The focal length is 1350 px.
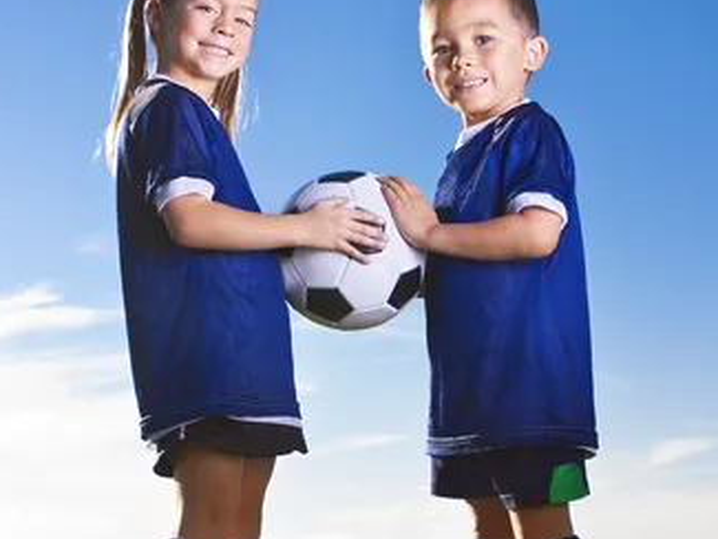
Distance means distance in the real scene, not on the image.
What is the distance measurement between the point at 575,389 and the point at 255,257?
1173mm

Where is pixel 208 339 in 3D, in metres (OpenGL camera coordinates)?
(-0.47, -0.22, -4.22)

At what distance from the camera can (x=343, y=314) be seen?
15.2ft

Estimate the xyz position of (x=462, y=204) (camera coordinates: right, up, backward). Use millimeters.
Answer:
(360, 226, -4725)

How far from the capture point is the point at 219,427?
13.7 feet

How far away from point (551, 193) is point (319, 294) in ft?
2.79

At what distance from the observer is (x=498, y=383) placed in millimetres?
4515

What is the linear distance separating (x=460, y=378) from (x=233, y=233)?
37.7 inches

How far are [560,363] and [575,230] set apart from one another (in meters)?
0.49

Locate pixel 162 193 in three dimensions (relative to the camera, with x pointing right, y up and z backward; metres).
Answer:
(-0.63, 0.24, -4.27)

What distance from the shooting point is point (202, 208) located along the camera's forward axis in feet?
13.8

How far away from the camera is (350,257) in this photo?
4565 millimetres

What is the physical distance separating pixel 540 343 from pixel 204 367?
1.14 meters

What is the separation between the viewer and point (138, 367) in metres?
4.36

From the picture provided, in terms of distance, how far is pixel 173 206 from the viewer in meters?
4.23

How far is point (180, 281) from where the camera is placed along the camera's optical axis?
429cm

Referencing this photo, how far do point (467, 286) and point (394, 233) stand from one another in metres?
0.31

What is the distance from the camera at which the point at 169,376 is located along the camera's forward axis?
4247mm
